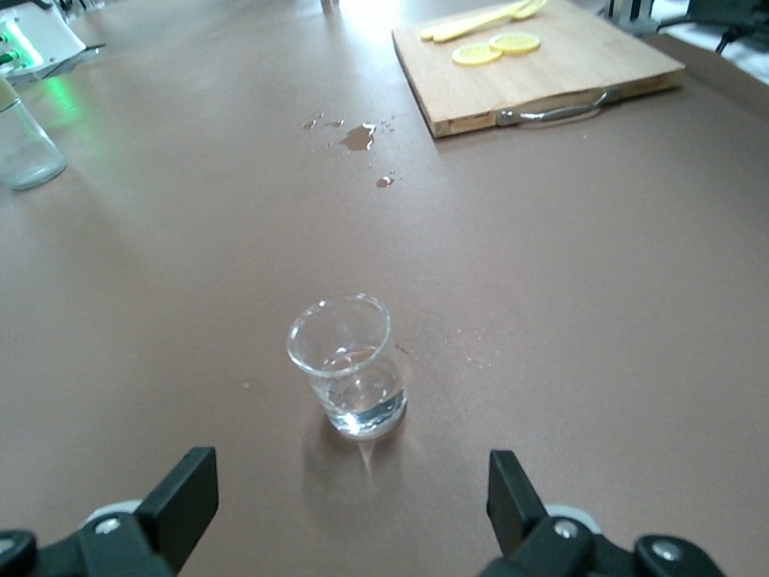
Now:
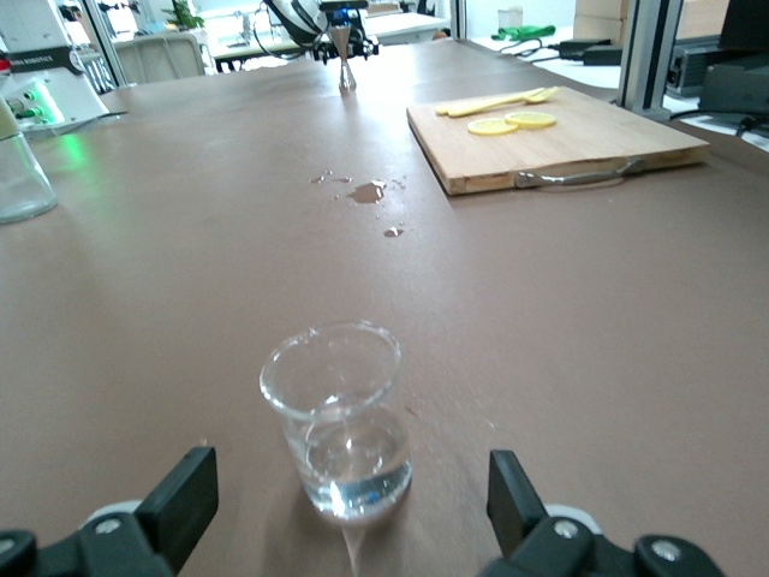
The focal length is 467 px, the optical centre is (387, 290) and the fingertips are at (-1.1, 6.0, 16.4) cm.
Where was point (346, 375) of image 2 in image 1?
[350, 331]
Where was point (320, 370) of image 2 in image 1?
[330, 329]
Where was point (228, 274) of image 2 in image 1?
[241, 234]
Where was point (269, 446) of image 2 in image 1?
[297, 385]
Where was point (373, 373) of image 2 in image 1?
[372, 330]
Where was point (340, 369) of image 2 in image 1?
[346, 327]
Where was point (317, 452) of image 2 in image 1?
[335, 394]
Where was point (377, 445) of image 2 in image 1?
[380, 380]
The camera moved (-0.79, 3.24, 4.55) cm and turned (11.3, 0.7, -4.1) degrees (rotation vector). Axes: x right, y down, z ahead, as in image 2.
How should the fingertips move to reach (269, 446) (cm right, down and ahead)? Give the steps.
Match in image 1: (297, 385)
Lens distortion: small
With the camera's turn undone = (297, 385) rotated by (-11.3, -0.7, 4.1) degrees = (275, 479)
Parallax in y = 479 - 446 = 33 px
Pixels from centre = 479 - 290 = 189 px
Depth = (focal length × move down - pixels from centre × move ahead) / parallax = (467 × 3.24 - 189 × 4.55) / 33 = (1513.08 - 859.95) / 33 = 653.13 / 33 = 19.8 cm
Right of the camera = (x - centre x) × depth / focal length = (269 - 387) × 19.8 / 467 = -5.0 cm
Down from the camera = (y - centre y) × depth / focal length = (446 - 290) × 19.8 / 467 = 6.6 cm
From the fingertips = (right, down, depth) - fingertips = (-5.0, 6.6, 19.8) - (-1.1, 6.0, 16.4) = (-3.9, 0.6, 3.4) cm
Would closing now pinch that exact spot? no
